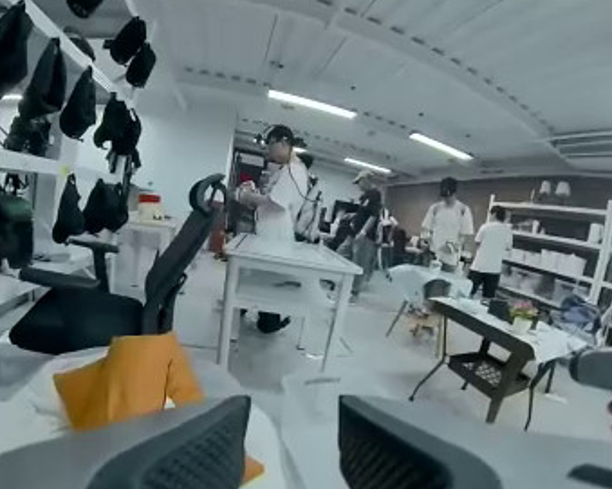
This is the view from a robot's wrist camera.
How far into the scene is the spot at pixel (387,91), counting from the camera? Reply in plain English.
3.47 meters, roughly.
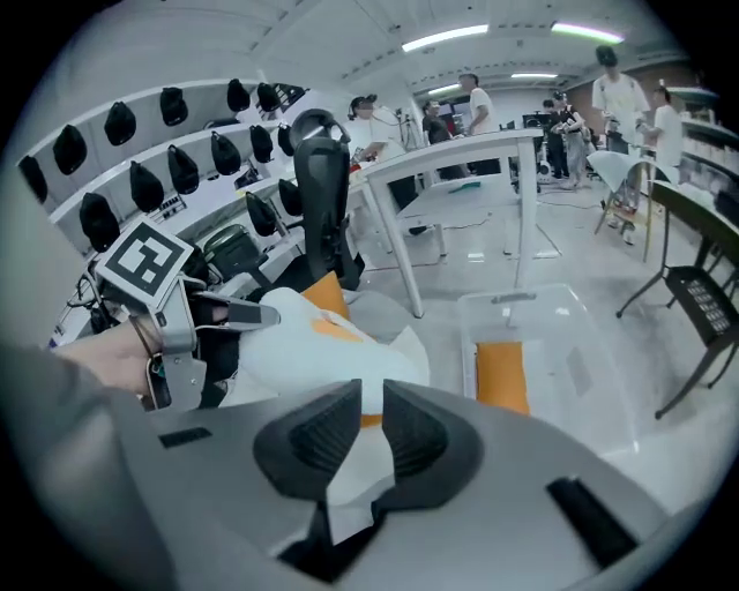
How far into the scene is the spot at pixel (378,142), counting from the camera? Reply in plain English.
1.20 meters, roughly.
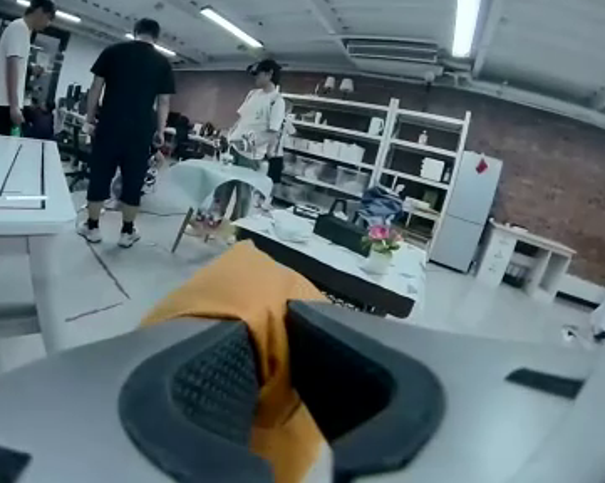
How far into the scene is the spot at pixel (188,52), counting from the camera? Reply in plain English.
4.05 meters, roughly.
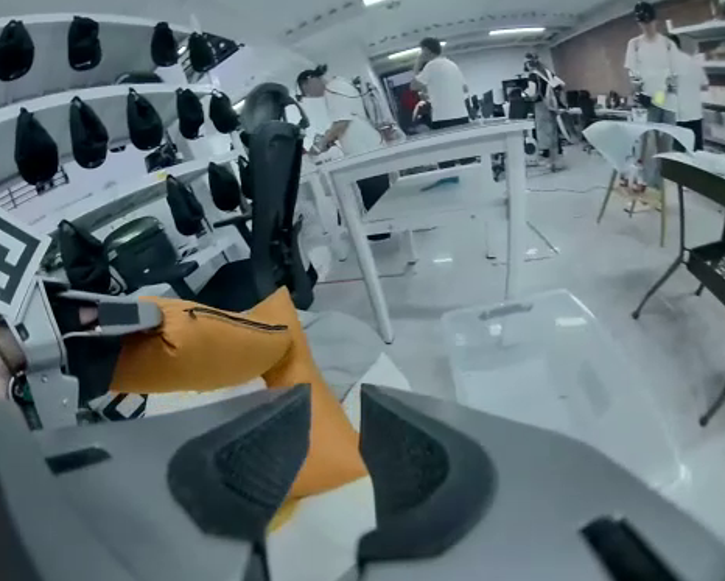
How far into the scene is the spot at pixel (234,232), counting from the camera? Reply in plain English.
1.13 meters, roughly.
